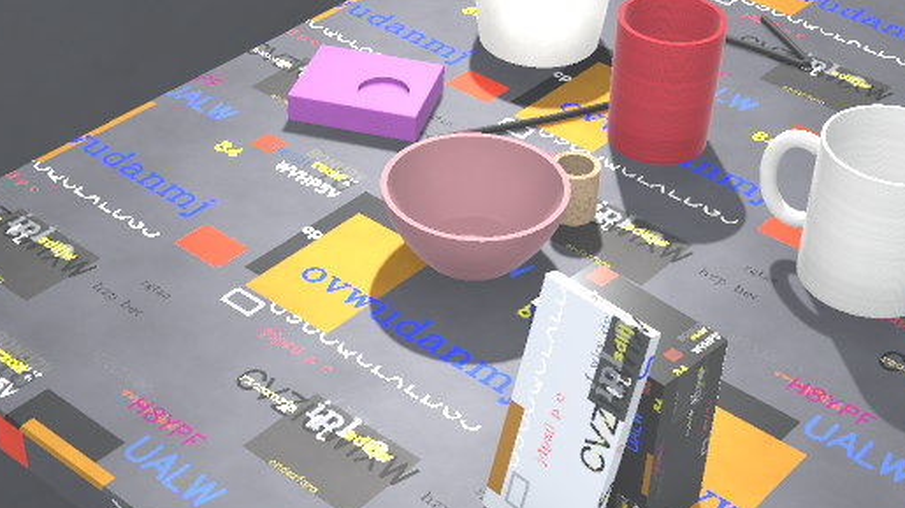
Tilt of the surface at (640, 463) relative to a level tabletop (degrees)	90°
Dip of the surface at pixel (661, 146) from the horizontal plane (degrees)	88°
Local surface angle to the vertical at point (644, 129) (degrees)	2°
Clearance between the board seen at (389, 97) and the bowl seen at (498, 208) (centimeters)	6.9 cm
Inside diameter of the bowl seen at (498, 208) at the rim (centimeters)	10.2 cm
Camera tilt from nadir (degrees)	53°
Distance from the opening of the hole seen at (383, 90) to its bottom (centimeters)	0.4 cm
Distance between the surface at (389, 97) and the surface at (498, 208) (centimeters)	13.3 cm
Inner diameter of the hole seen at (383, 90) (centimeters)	3.4 cm
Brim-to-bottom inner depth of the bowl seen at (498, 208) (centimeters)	4.4 cm
